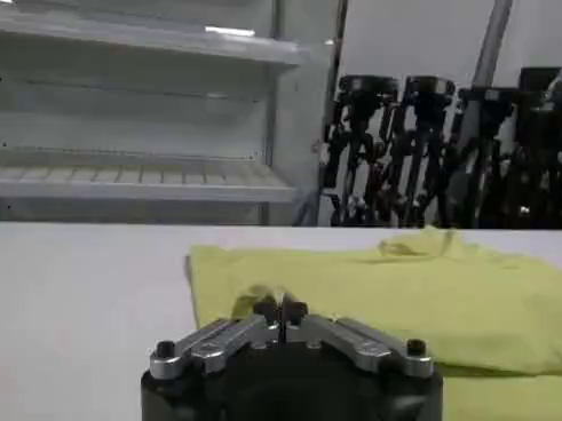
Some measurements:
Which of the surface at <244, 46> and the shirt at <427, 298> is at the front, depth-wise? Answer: the shirt at <427, 298>
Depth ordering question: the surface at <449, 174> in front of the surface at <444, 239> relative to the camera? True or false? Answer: false
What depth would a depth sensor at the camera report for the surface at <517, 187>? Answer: approx. 1.36m
